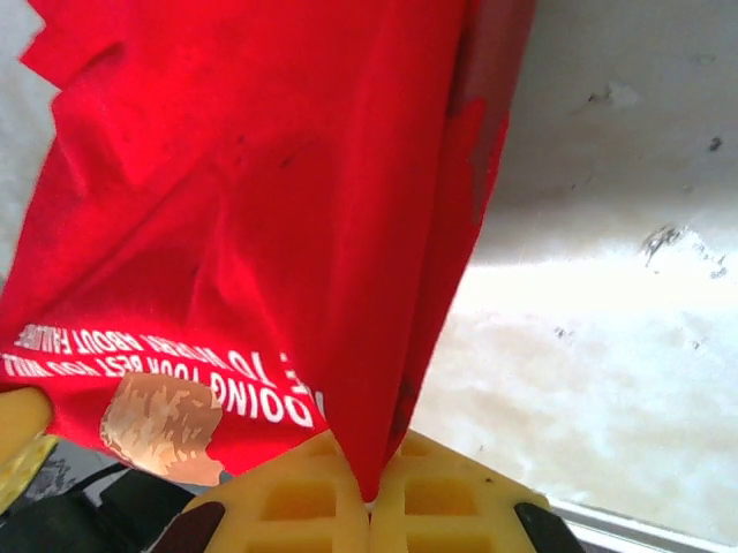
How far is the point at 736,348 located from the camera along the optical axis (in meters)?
0.117

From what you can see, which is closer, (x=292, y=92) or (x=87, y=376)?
(x=292, y=92)

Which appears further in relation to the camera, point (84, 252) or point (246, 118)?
point (84, 252)

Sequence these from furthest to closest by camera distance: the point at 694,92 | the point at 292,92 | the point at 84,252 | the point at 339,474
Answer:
the point at 84,252 > the point at 292,92 > the point at 694,92 > the point at 339,474

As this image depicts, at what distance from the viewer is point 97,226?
0.188 meters

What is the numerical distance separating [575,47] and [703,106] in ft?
0.103

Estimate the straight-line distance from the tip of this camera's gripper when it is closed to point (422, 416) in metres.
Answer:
0.111

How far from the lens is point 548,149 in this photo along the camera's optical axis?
0.400 feet

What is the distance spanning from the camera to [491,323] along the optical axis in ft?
0.516

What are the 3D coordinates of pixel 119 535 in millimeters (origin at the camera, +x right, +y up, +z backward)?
(-192, -195, -345)

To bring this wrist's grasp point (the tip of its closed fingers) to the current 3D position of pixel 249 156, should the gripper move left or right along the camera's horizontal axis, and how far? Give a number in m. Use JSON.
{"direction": "left", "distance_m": 0.042}

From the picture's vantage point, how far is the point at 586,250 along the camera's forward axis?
0.128 metres

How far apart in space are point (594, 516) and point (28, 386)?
232 mm

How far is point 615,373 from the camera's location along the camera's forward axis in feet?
0.456

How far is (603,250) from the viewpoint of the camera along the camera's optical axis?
0.410 feet

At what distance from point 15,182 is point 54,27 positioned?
0.713ft

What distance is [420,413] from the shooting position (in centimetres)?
20.0

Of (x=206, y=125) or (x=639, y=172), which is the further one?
(x=206, y=125)

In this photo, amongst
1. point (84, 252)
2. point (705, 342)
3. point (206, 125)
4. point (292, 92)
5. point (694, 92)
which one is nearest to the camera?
point (694, 92)

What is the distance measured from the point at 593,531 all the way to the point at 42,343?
0.746ft

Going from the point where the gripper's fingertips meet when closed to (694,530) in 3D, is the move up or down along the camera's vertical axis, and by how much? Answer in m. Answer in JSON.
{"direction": "down", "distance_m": 0.046}

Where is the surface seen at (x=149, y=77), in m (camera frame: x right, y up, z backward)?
(-0.084, 0.078, -0.172)

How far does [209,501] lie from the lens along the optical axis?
6.4 centimetres

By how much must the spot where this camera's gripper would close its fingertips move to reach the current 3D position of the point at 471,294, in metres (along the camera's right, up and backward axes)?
(0.034, 0.031, -0.063)

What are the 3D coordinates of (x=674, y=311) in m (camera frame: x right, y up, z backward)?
(0.082, -0.008, -0.121)
